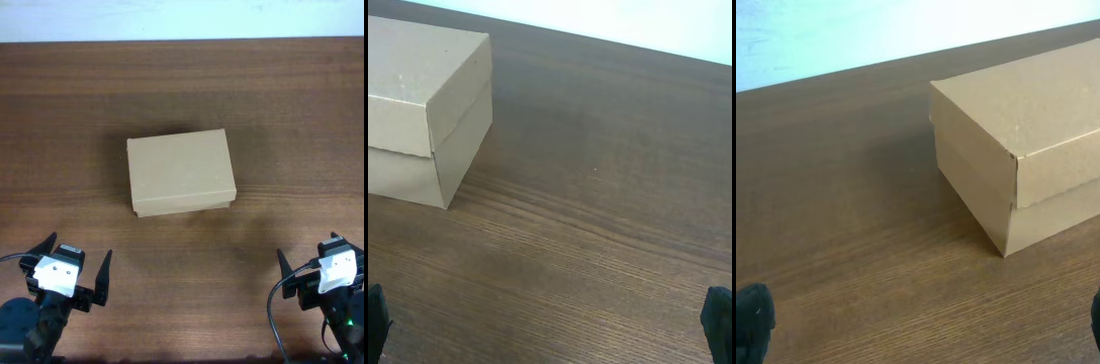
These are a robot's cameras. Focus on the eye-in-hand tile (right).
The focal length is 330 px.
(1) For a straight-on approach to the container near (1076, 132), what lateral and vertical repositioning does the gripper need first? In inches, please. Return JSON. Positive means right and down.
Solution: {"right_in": 3.6, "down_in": -0.3}
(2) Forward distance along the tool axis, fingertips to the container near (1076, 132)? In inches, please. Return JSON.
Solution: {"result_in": 5.3}
